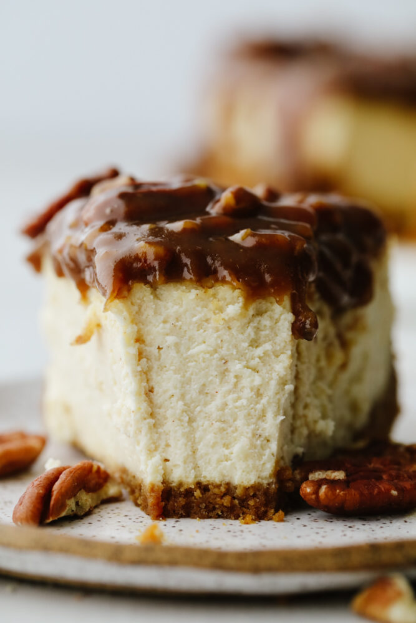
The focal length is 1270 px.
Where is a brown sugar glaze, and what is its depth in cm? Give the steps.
Location: (215, 242)
Endpoints: (28, 227), (377, 254)
Span in pixels = √((377 - 28)² + (254 - 227)²) = 350 px
Actual span ≈ 8.2 cm
Depth = focal length · actual span / span in pixels = 1270 · 8.2 / 350 = 29.8 cm
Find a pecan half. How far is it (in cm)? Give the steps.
Location: (65, 493)
Endpoints: (13, 512), (111, 478)
Span in pixels = √((111 - 13)² + (512 - 478)²) = 104 px
Actual span ≈ 2.4 cm
Depth = focal length · actual span / span in pixels = 1270 · 2.4 / 104 = 29.3 cm
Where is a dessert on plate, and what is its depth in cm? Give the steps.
Location: (212, 336)
Endpoints: (45, 296), (395, 381)
Span in pixels = √((395 - 45)² + (381 - 296)²) = 360 px
Actual span ≈ 8.4 cm
Depth = focal length · actual span / span in pixels = 1270 · 8.4 / 360 = 29.6 cm
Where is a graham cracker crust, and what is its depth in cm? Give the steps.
Location: (242, 494)
Endpoints: (149, 514), (391, 425)
Span in pixels = √((391 - 149)² + (514 - 425)²) = 258 px
Actual span ≈ 6.0 cm
Depth = focal length · actual span / span in pixels = 1270 · 6.0 / 258 = 29.5 cm
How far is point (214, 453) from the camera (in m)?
0.296
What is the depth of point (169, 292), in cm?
29.0
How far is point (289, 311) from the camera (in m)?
0.289
